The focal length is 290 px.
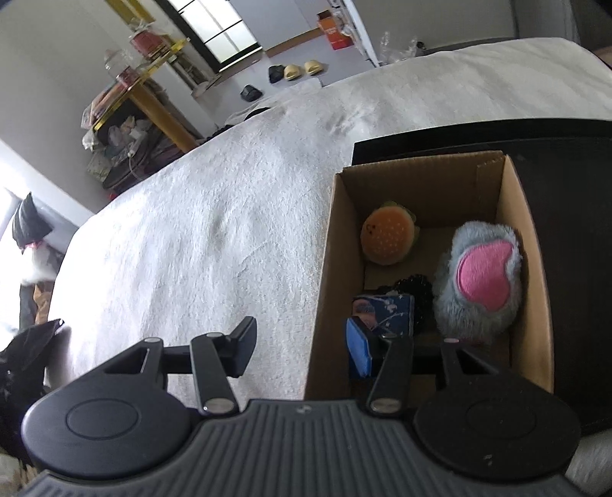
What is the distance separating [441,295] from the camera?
0.171 metres

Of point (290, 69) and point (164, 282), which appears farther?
point (290, 69)

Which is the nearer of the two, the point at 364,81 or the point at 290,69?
the point at 364,81

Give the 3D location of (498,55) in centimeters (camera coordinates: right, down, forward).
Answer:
(37.8, -38.4, 34.5)

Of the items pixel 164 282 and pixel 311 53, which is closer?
pixel 164 282

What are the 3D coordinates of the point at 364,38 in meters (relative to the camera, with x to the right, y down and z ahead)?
(0.320, -1.121, 1.137)

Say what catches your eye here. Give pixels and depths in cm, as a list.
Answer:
- blue patterned pouch [386, 310]: 20.7 cm
- burger plush [388, 238]: 23.9 cm
- cardboard box [531, 244]: 13.6 cm

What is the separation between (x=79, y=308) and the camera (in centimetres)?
60.9

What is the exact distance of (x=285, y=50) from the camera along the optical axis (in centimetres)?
201.6

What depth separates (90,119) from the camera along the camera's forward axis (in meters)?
0.752

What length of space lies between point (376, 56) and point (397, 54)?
4.63 inches

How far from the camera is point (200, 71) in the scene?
2.403m

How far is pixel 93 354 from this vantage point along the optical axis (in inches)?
18.55

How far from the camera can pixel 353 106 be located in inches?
17.73

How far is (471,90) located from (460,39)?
119.1 centimetres

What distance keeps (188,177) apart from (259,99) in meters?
1.361

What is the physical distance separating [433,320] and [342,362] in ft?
0.279

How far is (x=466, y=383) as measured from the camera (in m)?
0.062
